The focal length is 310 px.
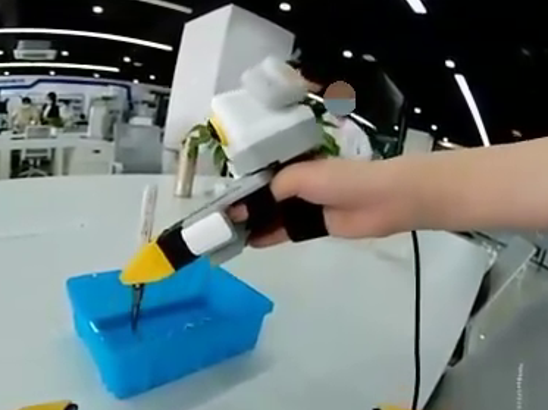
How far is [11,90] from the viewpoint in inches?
136.63

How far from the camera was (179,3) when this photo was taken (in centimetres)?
296.5

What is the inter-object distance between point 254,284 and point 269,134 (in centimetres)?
28.9

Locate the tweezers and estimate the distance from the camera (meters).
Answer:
(138, 296), 0.228 meters

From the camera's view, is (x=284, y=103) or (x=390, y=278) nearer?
(x=284, y=103)

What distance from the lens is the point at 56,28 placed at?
10.081 feet

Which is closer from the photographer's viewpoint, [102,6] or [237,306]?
[237,306]

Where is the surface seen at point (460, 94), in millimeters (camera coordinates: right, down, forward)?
(2637, -1641, 3603)

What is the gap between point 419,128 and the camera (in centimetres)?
511.5

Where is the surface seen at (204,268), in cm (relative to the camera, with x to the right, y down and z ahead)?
(-8.1, 7.4, 35.3)

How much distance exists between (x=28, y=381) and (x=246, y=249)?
43.8 cm

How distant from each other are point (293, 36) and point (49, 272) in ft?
11.684

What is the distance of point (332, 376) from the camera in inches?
10.77

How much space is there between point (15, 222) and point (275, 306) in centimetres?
53.0

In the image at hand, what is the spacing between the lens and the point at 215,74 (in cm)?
282.6

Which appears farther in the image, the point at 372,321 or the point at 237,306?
the point at 372,321

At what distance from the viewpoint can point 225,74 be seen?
286.2 centimetres

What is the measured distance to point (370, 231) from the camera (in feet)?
0.730

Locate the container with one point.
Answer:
(169, 331)
